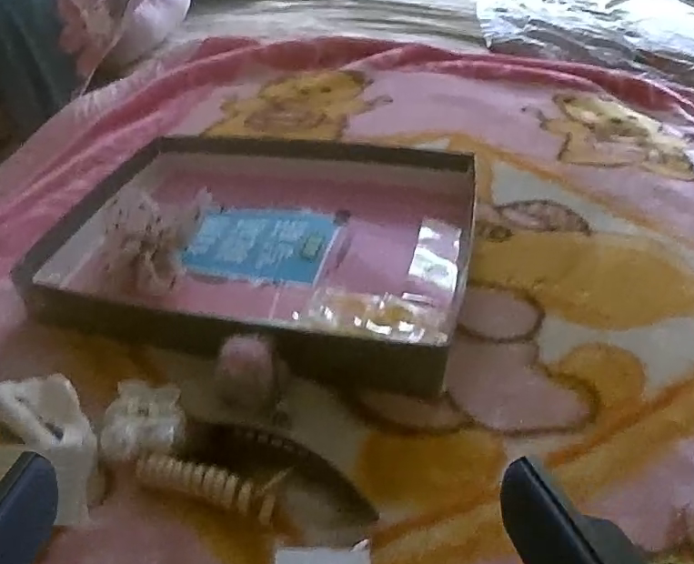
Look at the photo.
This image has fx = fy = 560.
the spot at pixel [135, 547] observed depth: 224 millimetres
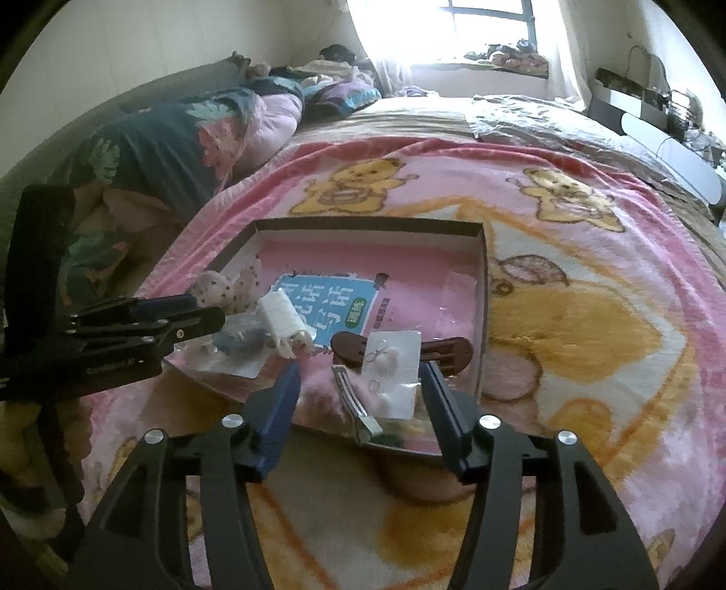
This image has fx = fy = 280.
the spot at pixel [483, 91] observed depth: 1838 millimetres
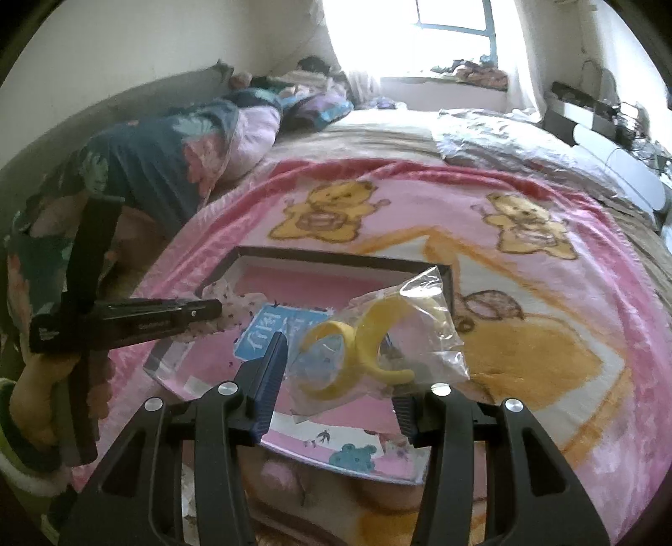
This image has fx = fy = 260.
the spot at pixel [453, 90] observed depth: 1841 millimetres
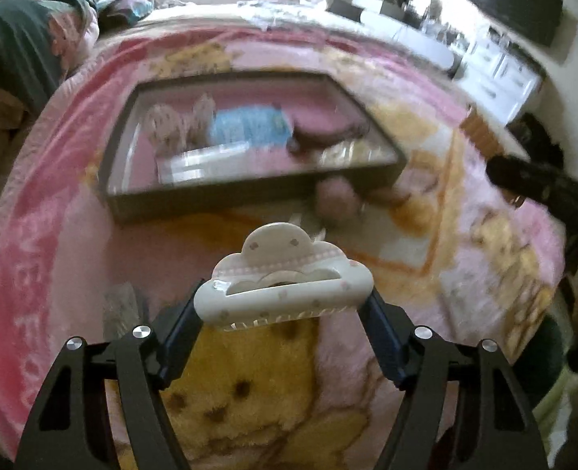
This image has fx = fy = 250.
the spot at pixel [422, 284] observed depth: 195 millimetres
